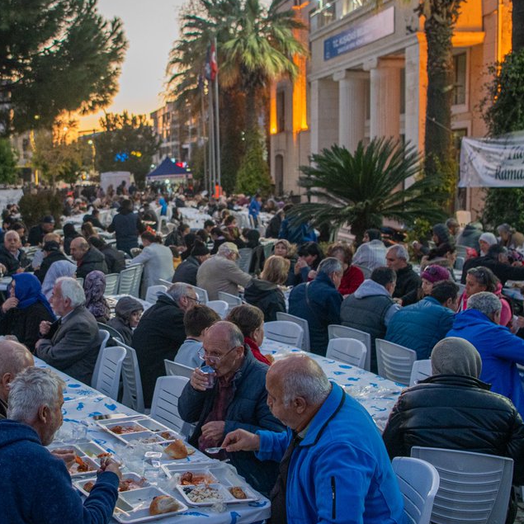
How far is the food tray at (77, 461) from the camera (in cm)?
398.0
